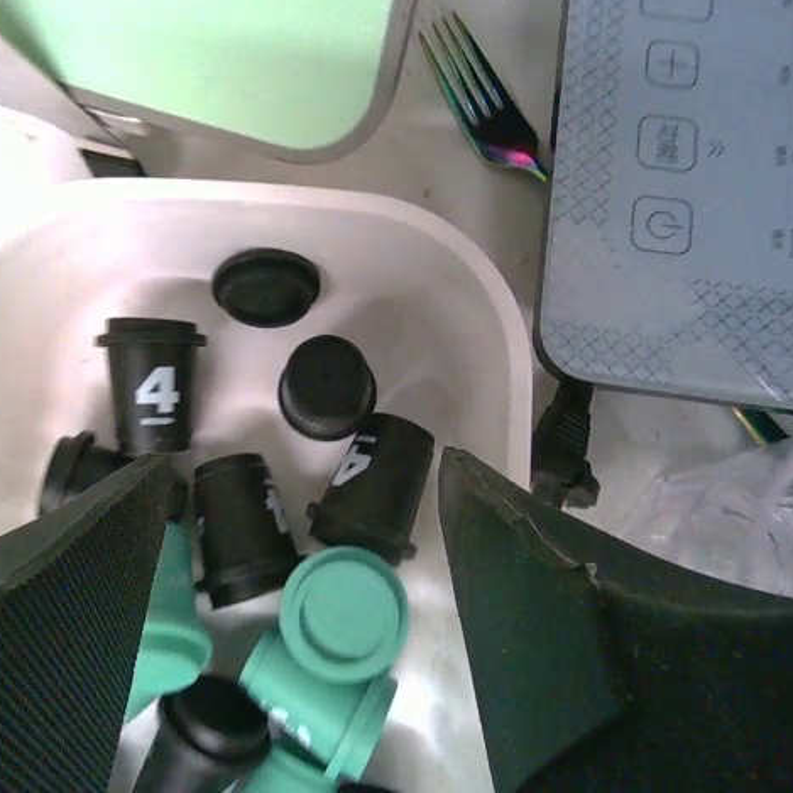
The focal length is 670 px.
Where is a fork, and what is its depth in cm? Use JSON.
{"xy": [496, 129], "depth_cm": 24.2}
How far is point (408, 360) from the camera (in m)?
0.228
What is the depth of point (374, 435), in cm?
20.9
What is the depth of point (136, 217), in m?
0.187
